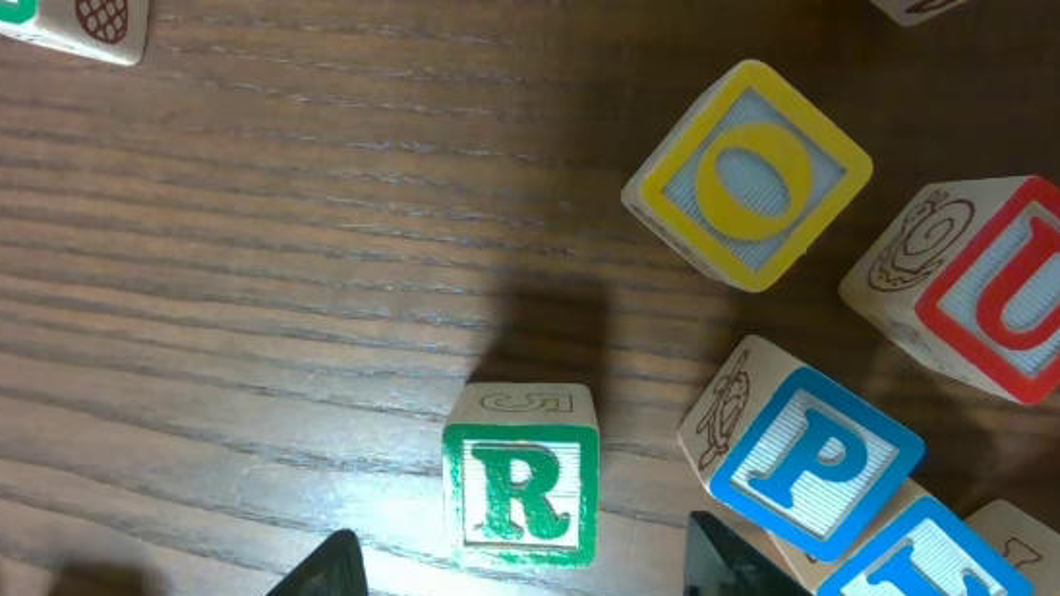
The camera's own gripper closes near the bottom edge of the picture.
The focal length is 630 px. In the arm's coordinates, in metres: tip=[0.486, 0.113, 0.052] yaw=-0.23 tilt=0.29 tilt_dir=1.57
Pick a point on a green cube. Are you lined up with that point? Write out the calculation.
Green cube: pixel (523, 426)
Spot straight below the gripper: (515, 506)
Error right in the picture ≈ 0.001 m
Error up in the picture ≈ 0.016 m
Picture right, in the arm's axes = (cos(yaw), sin(yaw)) = (cos(-0.23), sin(-0.23)) = (0.974, -0.228)
Picture up, in the arm's axes = (-sin(yaw), cos(yaw)) = (0.228, 0.974)
Move = error right × picture right + error up × picture up = 0.001 × (0.974, -0.228) + 0.016 × (0.228, 0.974) = (0.005, 0.015) m
New position = tip + move = (0.486, 0.113) + (0.005, 0.015) = (0.491, 0.128) m
Length of the move = √(0.005² + 0.015²) = 0.016 m
Lined up (within 0.02 m)? 0.016 < 0.02, so yes
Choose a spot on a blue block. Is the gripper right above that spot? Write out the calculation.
Blue block: pixel (824, 457)
Spot straight below the gripper: (515, 506)
Error right in the picture ≈ 0.057 m
Error up in the picture ≈ 0.010 m
Picture right, in the arm's axes = (cos(yaw), sin(yaw)) = (cos(-0.23), sin(-0.23)) = (0.974, -0.228)
Picture up, in the arm's axes = (-sin(yaw), cos(yaw)) = (0.228, 0.974)
Move = error right × picture right + error up × picture up = 0.057 × (0.974, -0.228) + 0.010 × (0.228, 0.974) = (0.058, -0.003) m
New position = tip + move = (0.486, 0.113) + (0.058, -0.003) = (0.544, 0.110) m
Length of the move = √(0.058² + (-0.003)²) = 0.058 m
Lined up (within 0.02 m)? 0.058 ≥ 0.02, so no
